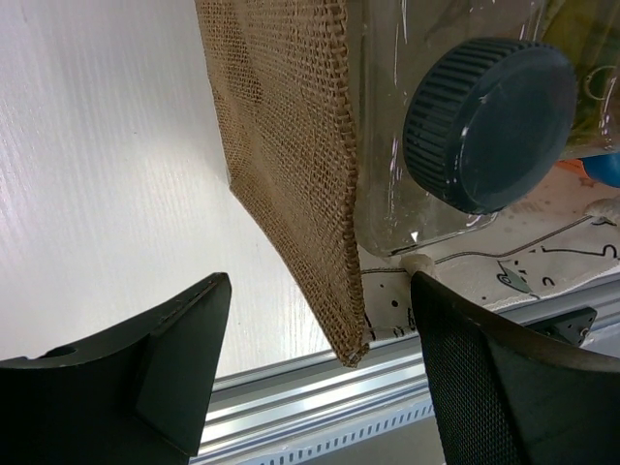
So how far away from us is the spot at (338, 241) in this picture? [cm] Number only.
10.6
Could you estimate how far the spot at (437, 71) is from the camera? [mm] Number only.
75
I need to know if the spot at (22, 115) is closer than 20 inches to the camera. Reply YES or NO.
YES.
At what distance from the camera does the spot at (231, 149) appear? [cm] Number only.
22.0
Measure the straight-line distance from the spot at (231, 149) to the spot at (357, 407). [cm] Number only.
33.3
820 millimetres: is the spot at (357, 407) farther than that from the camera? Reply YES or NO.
NO.
